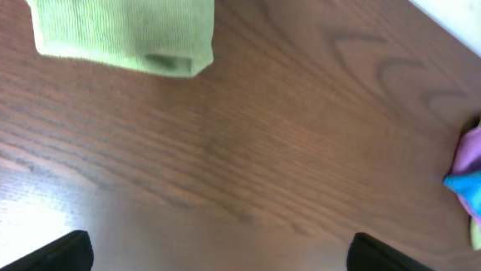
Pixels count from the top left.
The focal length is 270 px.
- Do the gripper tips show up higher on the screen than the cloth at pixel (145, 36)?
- No
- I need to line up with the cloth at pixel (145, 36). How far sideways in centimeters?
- Left by 5.6 cm
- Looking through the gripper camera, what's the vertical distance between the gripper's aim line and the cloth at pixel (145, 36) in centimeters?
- Up by 6.0 cm
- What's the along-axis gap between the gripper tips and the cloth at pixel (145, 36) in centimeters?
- ~16.0 cm
